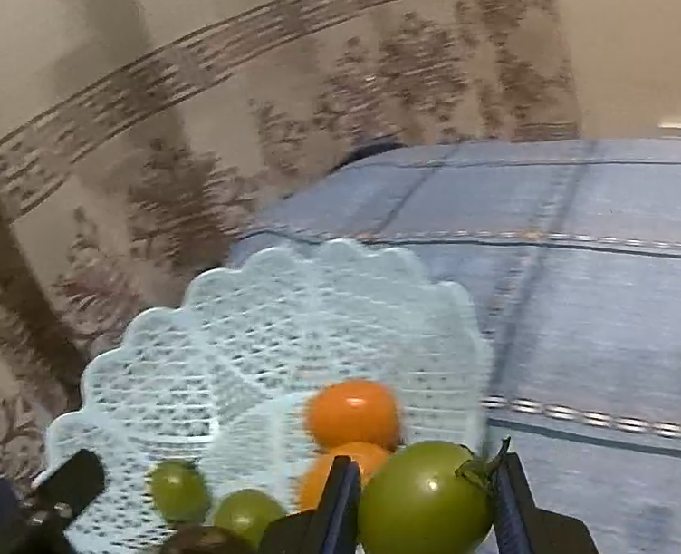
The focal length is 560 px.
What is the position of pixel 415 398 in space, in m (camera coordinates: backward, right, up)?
(-0.245, 0.033, -0.054)

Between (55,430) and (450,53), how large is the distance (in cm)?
60.2

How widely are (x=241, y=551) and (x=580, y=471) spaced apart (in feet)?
0.44

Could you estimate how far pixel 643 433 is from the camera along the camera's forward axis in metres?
0.20

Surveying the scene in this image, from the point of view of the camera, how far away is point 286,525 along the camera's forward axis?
0.09 meters

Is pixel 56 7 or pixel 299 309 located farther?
pixel 56 7

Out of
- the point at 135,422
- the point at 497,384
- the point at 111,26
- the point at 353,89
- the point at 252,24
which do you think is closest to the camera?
the point at 497,384

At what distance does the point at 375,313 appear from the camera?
279 millimetres

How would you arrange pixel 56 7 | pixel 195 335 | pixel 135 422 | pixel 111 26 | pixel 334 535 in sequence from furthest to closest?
pixel 111 26 > pixel 56 7 > pixel 195 335 > pixel 135 422 > pixel 334 535

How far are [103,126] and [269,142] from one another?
19.4 centimetres

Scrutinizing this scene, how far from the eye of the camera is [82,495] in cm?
17.7

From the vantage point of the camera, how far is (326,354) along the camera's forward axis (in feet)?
0.96

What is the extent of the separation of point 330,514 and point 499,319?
20.7 cm

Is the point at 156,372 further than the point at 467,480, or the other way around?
the point at 156,372

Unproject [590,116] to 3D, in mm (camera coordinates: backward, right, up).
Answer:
(-1010, 491, 334)

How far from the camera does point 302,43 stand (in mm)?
558

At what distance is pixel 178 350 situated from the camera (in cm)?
30.7

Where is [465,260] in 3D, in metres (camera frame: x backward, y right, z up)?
(-0.332, 0.075, 0.010)

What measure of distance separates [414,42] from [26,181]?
19.33 inches

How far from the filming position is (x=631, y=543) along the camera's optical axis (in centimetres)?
16.4

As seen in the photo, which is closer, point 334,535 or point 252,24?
point 334,535

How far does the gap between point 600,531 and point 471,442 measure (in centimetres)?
6.5

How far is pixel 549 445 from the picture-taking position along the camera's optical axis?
0.21m
